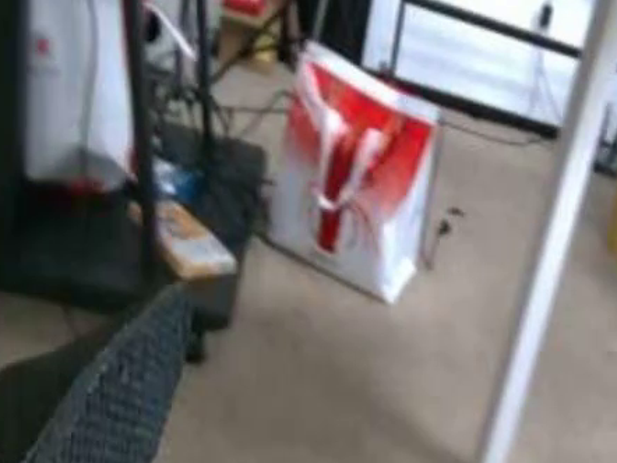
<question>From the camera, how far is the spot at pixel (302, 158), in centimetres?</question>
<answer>I'd say 134.3 cm.</answer>
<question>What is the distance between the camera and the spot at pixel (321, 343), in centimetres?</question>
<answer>About 116.2 cm.</answer>
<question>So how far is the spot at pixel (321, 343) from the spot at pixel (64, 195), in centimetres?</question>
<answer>Estimated: 46.2 cm.</answer>
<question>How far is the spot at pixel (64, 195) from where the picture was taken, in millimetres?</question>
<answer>Around 1195 mm.</answer>
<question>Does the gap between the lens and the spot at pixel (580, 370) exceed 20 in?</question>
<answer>yep</answer>
